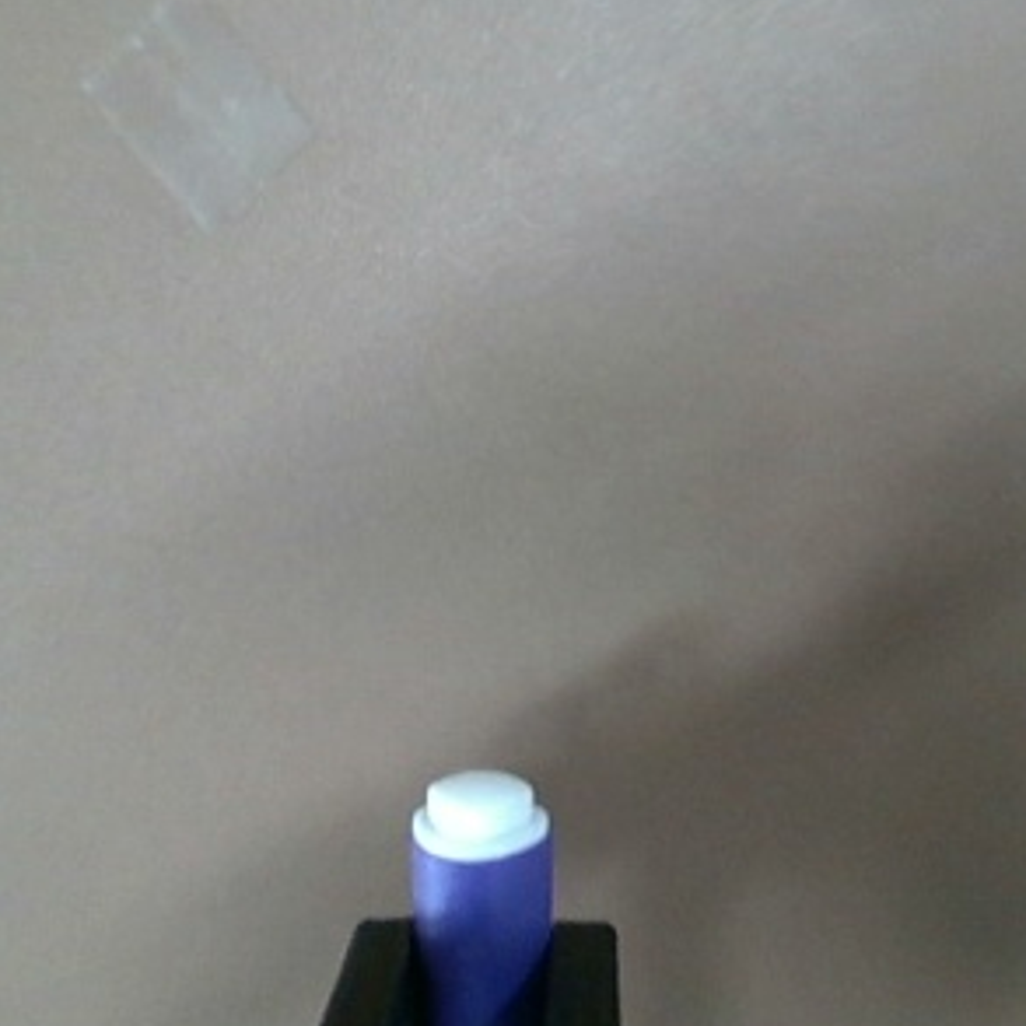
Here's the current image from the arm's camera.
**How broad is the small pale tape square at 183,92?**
1.2 in

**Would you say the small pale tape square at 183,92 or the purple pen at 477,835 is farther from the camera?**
the small pale tape square

